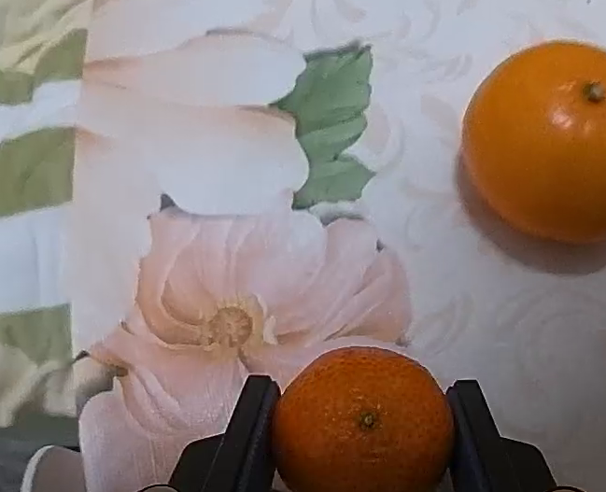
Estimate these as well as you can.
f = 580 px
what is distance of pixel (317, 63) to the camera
19.5 cm
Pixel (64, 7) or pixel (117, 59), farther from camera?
pixel (64, 7)
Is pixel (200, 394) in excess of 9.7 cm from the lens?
yes
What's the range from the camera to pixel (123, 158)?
17.7 cm
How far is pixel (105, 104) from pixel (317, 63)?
7.5 cm
